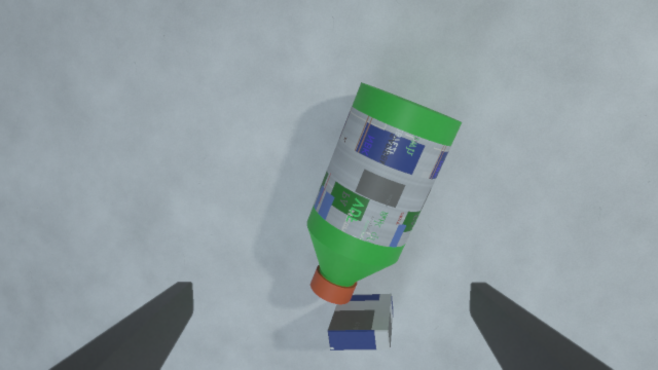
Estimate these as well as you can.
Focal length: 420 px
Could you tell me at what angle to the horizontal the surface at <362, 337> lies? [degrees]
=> 0
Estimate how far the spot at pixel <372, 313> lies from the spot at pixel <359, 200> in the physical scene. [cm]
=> 10
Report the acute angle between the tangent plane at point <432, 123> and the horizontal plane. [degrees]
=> 28
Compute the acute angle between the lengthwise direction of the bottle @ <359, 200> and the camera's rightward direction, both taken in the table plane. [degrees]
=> 69
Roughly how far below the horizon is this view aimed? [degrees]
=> 74
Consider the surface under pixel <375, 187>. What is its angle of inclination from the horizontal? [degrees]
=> 1
